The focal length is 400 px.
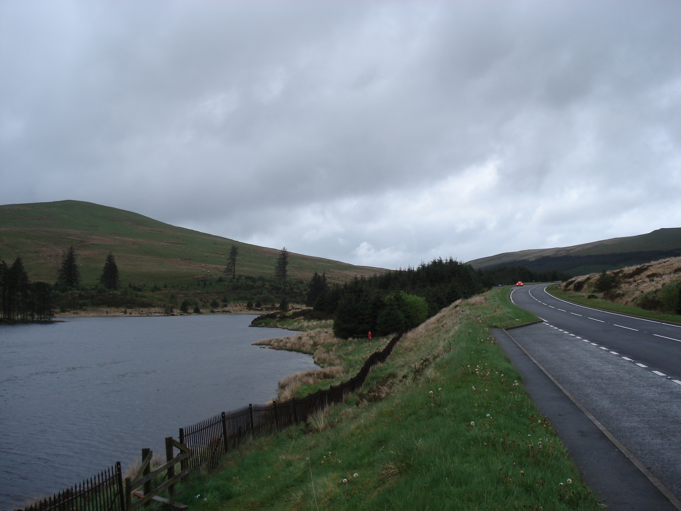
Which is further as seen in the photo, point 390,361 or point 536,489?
point 390,361

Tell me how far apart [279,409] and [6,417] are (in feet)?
56.8

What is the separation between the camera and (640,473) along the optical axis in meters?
6.05

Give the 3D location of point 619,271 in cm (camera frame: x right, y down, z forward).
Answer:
(3935, 227, 5691)

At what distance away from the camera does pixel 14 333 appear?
208 feet

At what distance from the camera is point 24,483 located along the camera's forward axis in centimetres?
1430

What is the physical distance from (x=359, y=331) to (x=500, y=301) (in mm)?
16323

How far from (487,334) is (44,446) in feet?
69.2

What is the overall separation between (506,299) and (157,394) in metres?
38.4

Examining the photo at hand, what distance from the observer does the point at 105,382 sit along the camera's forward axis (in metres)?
30.7

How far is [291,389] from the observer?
2527 centimetres

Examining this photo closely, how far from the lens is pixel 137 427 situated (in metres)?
20.5

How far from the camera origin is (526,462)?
236 inches

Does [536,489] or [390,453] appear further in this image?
[390,453]

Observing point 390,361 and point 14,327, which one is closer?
point 390,361

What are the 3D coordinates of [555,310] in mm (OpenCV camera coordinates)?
(19605, 5020, 36812)

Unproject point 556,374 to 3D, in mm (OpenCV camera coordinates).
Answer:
(6916, 3805, 12914)

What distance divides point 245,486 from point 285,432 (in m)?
4.66

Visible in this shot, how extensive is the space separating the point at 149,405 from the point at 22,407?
720 centimetres

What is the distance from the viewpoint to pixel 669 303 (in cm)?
3072

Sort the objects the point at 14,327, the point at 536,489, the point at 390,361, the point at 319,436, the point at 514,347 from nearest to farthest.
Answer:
the point at 536,489 < the point at 319,436 < the point at 514,347 < the point at 390,361 < the point at 14,327

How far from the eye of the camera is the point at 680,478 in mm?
5895

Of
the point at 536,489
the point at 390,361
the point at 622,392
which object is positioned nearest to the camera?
the point at 536,489
